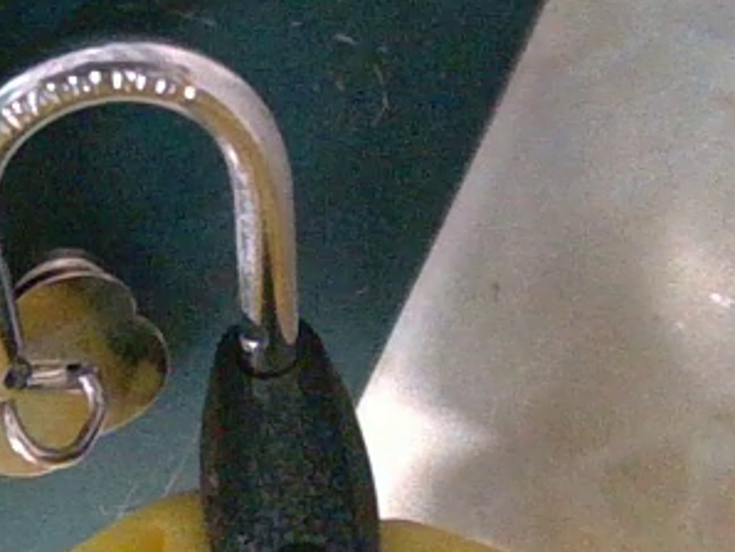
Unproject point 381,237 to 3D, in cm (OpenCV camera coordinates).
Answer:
(0.1, -0.4, 10.8)

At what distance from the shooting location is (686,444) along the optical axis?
0.089 meters

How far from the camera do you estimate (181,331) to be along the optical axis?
0.341 feet

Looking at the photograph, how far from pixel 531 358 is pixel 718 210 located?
2.5cm

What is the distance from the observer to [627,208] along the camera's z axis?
0.297 feet

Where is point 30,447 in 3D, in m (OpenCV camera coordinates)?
(-0.033, 0.017, 0.095)

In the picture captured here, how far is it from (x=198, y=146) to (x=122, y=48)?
0.061 ft

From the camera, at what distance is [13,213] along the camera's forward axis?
0.086m

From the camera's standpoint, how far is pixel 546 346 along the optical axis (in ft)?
0.324

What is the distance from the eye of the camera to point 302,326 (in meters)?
0.095

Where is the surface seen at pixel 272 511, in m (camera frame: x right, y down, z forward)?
(-0.008, 0.019, 0.081)

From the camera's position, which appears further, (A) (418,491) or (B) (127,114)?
(A) (418,491)

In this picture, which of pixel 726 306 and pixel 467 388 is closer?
pixel 726 306

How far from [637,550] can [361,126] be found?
0.158ft

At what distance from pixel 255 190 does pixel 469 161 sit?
0.094ft

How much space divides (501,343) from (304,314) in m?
0.022

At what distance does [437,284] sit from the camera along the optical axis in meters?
0.109

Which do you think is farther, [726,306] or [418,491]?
[418,491]

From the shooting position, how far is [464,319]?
0.106 metres

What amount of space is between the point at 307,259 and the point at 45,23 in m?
0.042

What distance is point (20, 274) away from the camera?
9.1cm
